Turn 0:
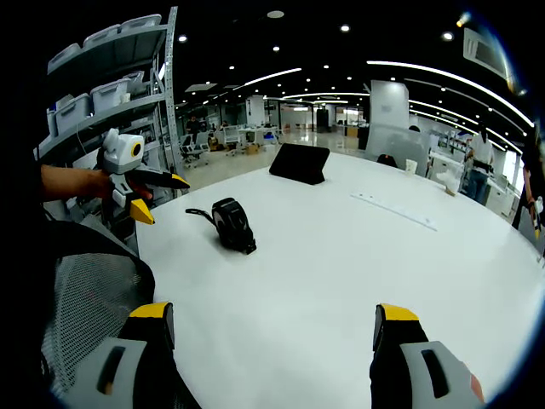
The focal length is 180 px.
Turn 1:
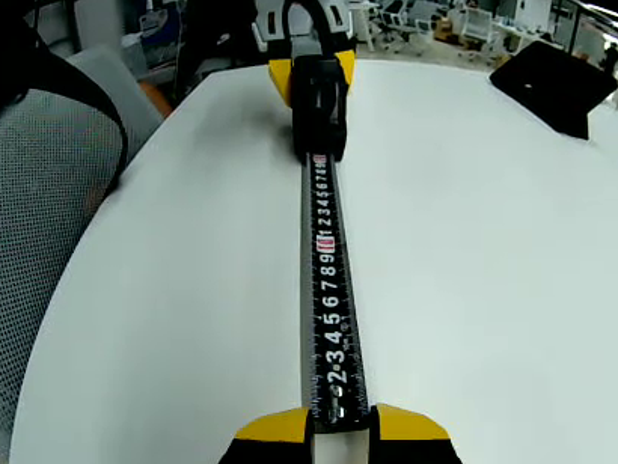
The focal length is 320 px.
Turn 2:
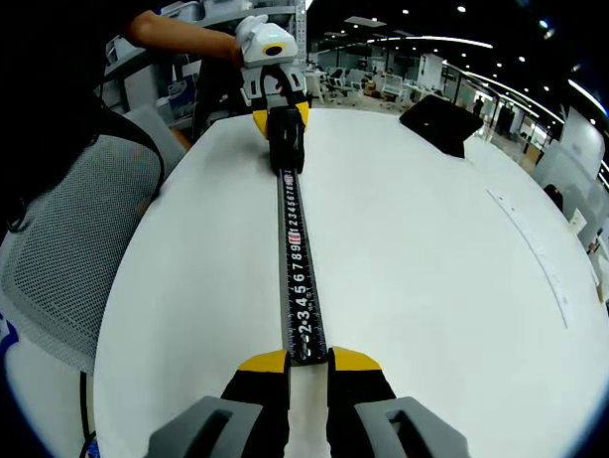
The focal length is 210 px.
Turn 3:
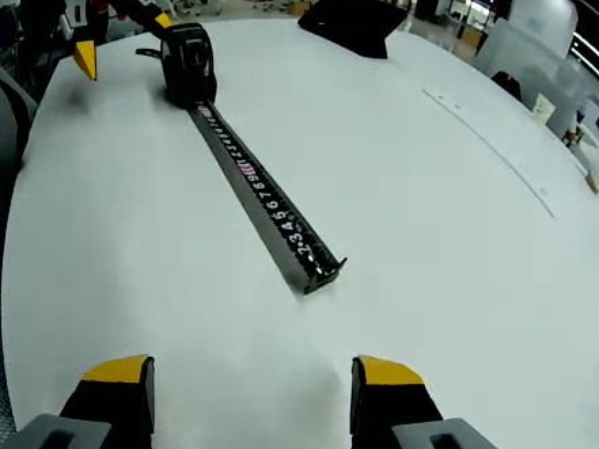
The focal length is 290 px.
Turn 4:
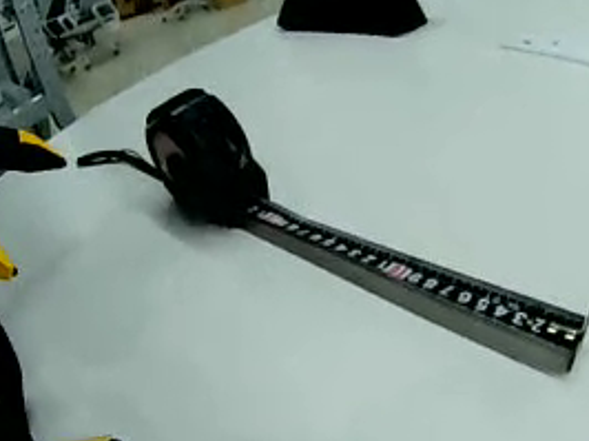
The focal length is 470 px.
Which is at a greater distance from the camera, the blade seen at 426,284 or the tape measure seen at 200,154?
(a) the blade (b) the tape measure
b
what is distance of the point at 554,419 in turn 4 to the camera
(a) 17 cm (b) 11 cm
a
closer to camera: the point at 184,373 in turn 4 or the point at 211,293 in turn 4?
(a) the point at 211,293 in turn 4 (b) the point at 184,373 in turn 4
b
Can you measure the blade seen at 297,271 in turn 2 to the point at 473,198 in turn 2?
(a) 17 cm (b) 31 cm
b
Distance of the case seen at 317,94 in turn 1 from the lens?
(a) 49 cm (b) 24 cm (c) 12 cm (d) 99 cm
b
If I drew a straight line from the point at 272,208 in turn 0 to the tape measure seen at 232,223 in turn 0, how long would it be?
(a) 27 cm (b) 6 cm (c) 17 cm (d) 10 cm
c
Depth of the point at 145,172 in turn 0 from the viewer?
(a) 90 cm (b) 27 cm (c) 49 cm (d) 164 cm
b
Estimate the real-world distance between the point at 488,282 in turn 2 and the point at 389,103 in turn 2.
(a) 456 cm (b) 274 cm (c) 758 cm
a
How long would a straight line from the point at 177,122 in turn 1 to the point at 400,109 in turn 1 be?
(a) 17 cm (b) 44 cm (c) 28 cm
c
